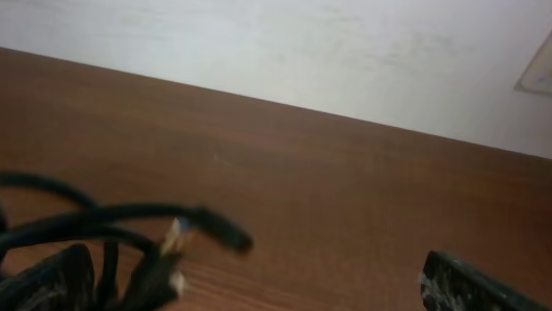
the surface at column 533, row 158 z distance from camera (centimetres): 67
depth reading for the surface at column 298, row 166 (centimetres): 57
the surface at column 298, row 262 distance from lens (centimetres): 44
camera range to the surface at column 330, row 84 (centimetres): 66
spatial distance the surface at column 298, row 166 to the surface at column 241, row 76 (centimetres): 23
the surface at column 367, row 89 distance from lens (centimetres): 65
